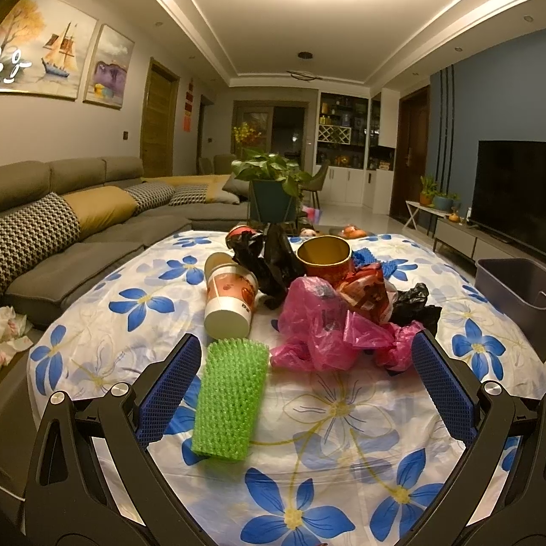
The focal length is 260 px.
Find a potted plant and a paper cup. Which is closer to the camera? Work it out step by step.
Potted plant: pixel (275, 184), depth ≈ 82.2 cm
Paper cup: pixel (230, 296), depth ≈ 28.3 cm
Depths: 28.3 < 82.2
Answer: paper cup
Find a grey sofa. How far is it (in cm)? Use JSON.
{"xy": [100, 252], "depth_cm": 87.4}
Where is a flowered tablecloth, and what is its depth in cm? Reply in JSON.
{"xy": [334, 423], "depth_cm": 21.5}
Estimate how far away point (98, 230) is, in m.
1.185
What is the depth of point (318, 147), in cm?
487.9
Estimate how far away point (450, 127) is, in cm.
256.1
